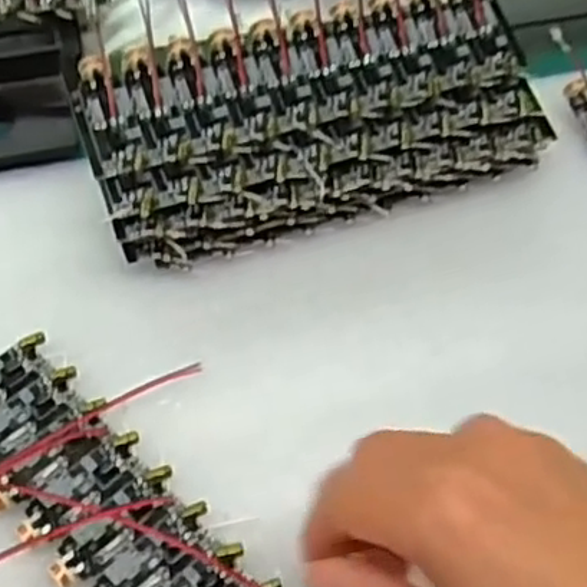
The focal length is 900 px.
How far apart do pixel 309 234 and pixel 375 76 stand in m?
0.062

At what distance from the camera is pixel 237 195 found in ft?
1.005

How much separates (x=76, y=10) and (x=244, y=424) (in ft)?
0.587

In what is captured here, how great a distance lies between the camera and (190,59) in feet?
1.047

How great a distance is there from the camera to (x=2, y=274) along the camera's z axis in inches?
12.49

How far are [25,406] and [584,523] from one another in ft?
0.568

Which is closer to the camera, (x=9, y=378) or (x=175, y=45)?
(x=9, y=378)

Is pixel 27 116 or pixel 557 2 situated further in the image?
pixel 557 2

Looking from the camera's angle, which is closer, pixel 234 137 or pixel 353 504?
pixel 353 504

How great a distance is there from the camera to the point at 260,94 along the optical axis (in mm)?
319

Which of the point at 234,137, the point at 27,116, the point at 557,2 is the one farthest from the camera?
the point at 557,2

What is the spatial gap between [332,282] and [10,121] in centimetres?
14.2

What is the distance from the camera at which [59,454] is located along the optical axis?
0.278 m

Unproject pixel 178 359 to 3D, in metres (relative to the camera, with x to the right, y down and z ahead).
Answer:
(-0.038, 0.022, 0.300)

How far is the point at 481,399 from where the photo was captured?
305 millimetres

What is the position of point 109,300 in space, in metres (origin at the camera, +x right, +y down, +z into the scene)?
(-0.064, 0.003, 0.313)

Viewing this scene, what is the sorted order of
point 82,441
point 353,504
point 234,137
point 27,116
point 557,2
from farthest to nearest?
point 557,2 > point 27,116 > point 234,137 > point 82,441 > point 353,504

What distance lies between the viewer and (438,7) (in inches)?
13.46

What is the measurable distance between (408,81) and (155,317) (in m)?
0.125

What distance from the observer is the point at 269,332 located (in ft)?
1.012

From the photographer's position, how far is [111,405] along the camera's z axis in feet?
0.944

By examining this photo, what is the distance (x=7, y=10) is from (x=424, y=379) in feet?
0.699

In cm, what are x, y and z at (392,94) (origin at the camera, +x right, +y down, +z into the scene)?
(3.6, -7.2, 32.7)
